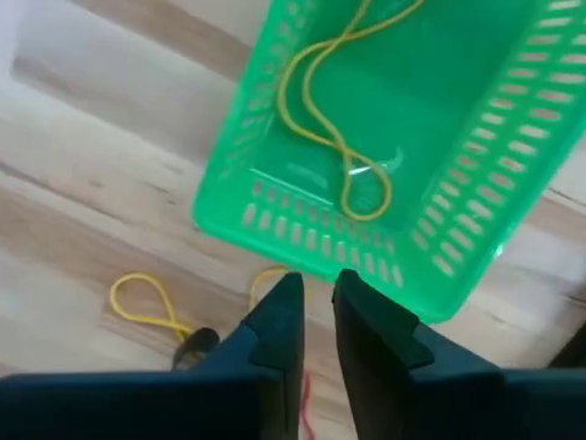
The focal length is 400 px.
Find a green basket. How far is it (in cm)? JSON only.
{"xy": [462, 232], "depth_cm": 16.8}
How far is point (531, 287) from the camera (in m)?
0.221
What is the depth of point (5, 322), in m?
0.231
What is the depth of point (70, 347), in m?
0.237
